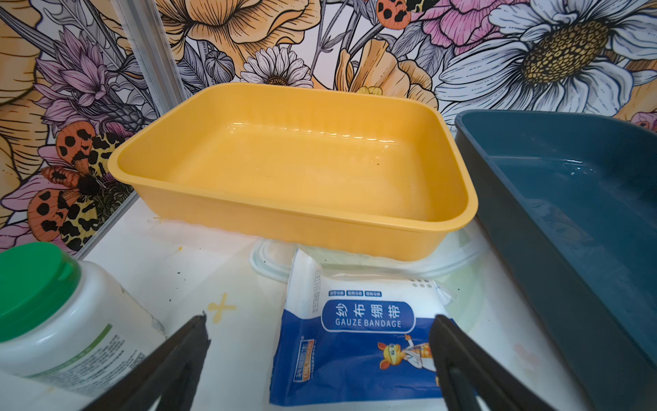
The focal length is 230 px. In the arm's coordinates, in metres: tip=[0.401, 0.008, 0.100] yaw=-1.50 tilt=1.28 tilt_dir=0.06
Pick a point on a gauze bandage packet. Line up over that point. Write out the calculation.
Gauze bandage packet: at (356, 341)
Spot straight below the gripper: (318, 372)
Error right in the image ≈ 0.024 m
Error up in the image ≈ 0.014 m
Image right, in the arm's axes = (cos(yaw), sin(yaw)) = (cos(-1.50), sin(-1.50)) = (0.071, -0.997)
Image up, in the arm's axes = (-sin(yaw), cos(yaw)) = (0.997, 0.071)
Move = error right · image right + error up · image up = 0.024 · (0.071, -0.997) + 0.014 · (0.997, 0.071) = (0.016, -0.023) m
Target = tip + move = (0.401, 0.008) + (0.016, -0.023) = (0.417, -0.015) m
Distance to move = √(0.016² + (-0.023)²) = 0.028 m
Lined up already (within 0.02 m)? 0.028 ≥ 0.02, so no
